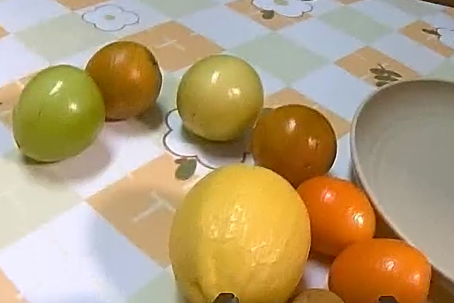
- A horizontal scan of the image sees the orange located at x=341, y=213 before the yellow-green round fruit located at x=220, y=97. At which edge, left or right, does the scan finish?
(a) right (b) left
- b
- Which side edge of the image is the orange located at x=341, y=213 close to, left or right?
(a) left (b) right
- b
